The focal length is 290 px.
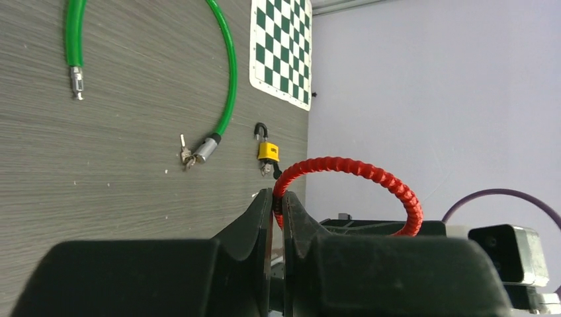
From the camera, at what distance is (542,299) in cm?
19.7

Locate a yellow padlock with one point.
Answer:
[267,152]

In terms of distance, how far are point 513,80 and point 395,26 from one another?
1.071 ft

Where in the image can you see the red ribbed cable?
(370, 173)

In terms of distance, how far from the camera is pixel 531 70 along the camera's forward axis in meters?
0.67

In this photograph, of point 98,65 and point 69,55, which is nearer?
point 69,55

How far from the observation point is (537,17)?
66.8 cm

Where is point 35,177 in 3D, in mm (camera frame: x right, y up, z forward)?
(-219, -17, 253)

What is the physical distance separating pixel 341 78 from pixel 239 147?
47.5 cm

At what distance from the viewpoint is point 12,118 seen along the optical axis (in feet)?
0.78

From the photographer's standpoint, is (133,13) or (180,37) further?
(180,37)

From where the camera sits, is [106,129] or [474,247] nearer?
[474,247]

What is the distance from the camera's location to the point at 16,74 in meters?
0.24

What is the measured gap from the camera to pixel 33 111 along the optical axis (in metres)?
0.25

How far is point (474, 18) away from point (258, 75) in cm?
58.8

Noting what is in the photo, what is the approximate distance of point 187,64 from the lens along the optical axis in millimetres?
415

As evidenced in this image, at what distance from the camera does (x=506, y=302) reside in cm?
3.0

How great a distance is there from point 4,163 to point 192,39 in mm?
281

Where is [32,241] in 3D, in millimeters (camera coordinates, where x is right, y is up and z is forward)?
(-221, -73, 252)
